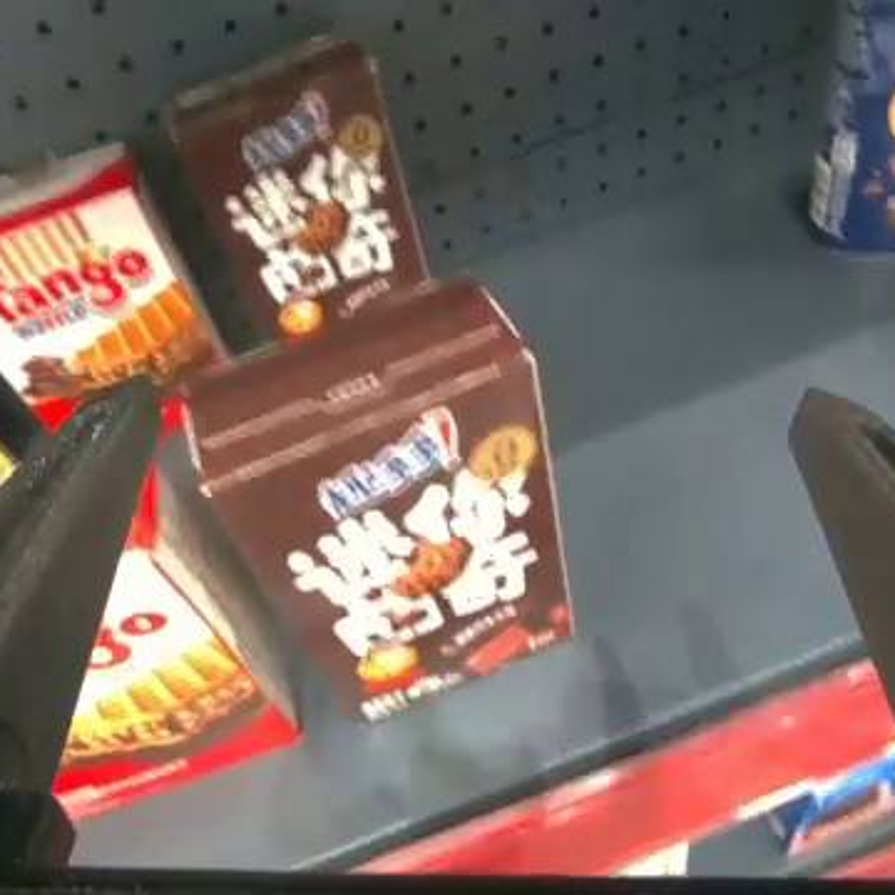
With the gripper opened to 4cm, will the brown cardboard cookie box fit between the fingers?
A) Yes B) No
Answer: B)
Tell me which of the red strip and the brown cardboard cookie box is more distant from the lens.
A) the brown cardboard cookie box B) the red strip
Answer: B)
